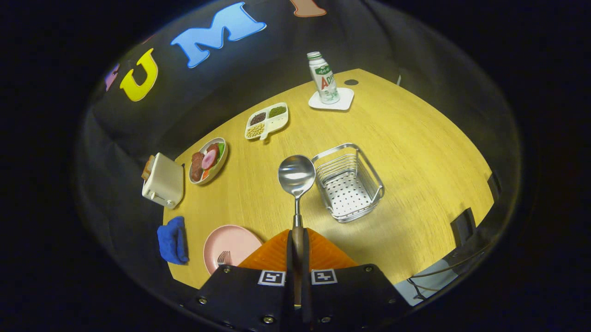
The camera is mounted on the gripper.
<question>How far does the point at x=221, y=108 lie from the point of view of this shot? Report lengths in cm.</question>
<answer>Around 50.2 centimetres.</answer>
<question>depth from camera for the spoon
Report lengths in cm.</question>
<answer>Around 16.3 centimetres.</answer>
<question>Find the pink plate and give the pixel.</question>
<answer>x=231, y=244</answer>
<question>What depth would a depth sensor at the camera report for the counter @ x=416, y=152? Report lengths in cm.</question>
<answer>Around 24.3 centimetres.</answer>
